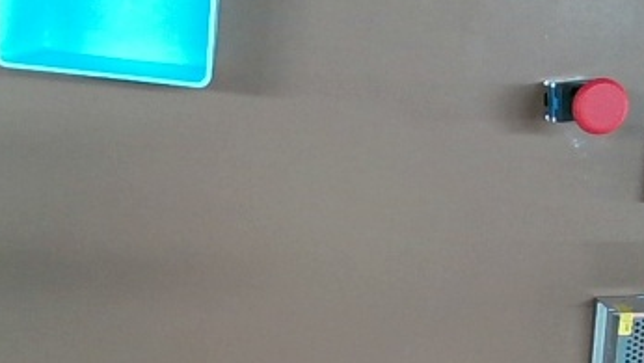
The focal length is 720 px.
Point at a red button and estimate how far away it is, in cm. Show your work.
Pixel: (600, 101)
Opposite edges: (572, 106), (628, 106)
Span in pixels = 628 - 572 = 56 px
Actual span: about 3.9 cm
Distance from the camera = focal length * actual span / span in pixels = 720 * 3.9 / 56 = 50.1 cm
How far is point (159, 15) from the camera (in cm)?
54.1
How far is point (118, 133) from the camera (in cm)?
56.3
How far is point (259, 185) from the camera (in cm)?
57.9
